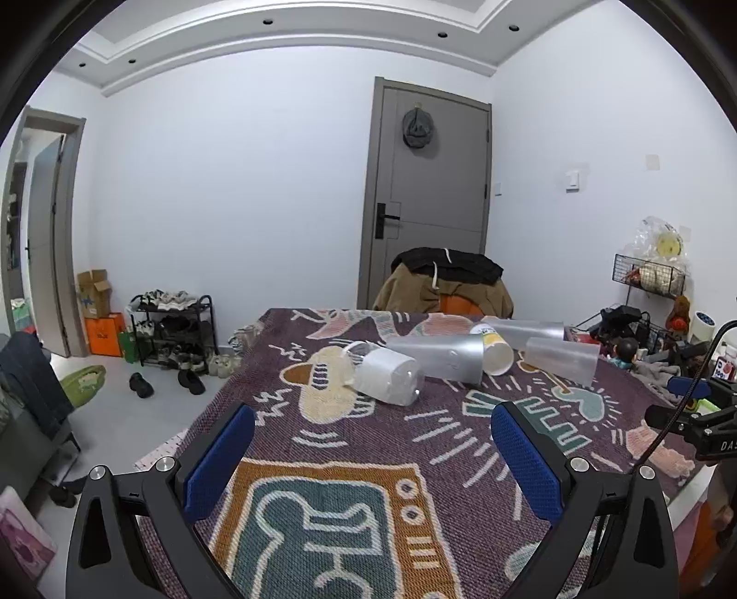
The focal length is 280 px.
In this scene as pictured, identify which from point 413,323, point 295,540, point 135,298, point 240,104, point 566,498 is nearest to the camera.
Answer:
point 566,498

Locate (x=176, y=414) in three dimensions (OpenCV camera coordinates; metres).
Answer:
(-1.086, 0.529, 1.245)

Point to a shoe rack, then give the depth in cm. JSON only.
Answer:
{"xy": [173, 331], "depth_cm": 158.4}

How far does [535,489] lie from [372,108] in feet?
6.687

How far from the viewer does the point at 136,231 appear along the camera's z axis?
148.6cm

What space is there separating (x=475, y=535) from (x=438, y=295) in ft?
3.646

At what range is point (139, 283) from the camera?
1.615m

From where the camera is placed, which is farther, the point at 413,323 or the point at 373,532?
the point at 413,323

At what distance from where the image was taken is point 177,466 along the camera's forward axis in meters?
0.061

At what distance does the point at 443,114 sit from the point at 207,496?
86.08 inches

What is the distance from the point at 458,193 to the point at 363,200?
2.205ft

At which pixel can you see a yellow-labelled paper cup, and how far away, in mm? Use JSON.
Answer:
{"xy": [494, 350], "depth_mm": 449}

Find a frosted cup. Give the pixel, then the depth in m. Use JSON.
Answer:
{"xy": [438, 358], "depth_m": 0.416}

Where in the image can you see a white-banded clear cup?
(389, 373)

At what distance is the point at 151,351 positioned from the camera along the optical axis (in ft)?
5.453

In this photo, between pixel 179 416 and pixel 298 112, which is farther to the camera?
pixel 298 112

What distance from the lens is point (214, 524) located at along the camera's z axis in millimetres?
155

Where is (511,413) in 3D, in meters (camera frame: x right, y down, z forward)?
(0.054, 0.036, 0.097)

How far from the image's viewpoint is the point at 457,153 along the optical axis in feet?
5.489

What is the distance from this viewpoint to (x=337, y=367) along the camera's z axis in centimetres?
45.6

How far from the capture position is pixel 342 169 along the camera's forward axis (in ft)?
5.336
